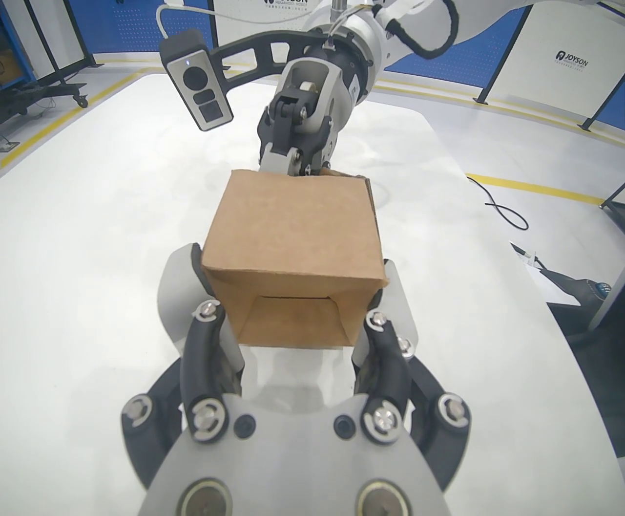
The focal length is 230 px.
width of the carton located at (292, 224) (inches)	3.0
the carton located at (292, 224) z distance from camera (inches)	4.3
